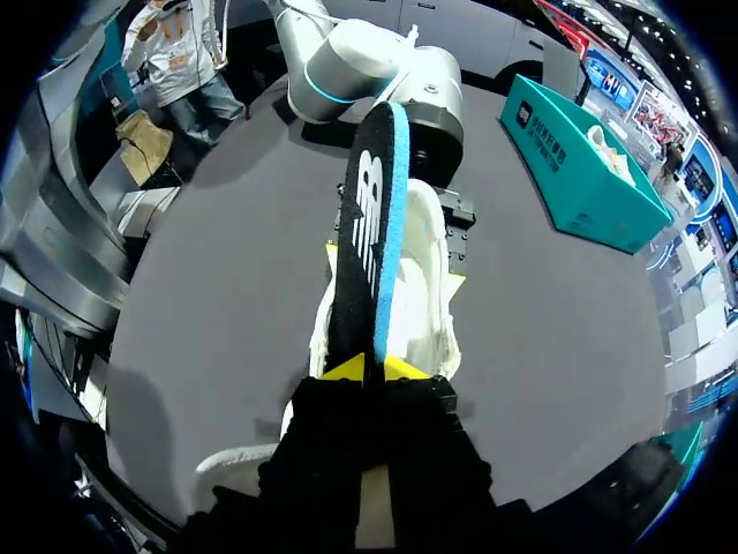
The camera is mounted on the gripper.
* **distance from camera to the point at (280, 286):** 23cm
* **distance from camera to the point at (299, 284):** 24cm
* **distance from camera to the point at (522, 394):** 19cm
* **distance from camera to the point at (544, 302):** 24cm
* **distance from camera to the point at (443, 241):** 16cm
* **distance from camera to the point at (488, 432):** 17cm
